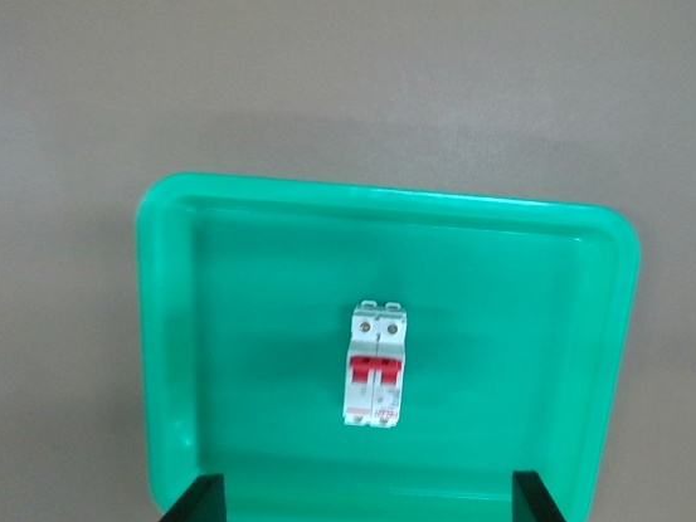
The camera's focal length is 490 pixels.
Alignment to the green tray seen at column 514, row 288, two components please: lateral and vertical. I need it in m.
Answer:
0.095 m to the right / 0.048 m up
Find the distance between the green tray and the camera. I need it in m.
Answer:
0.353 m
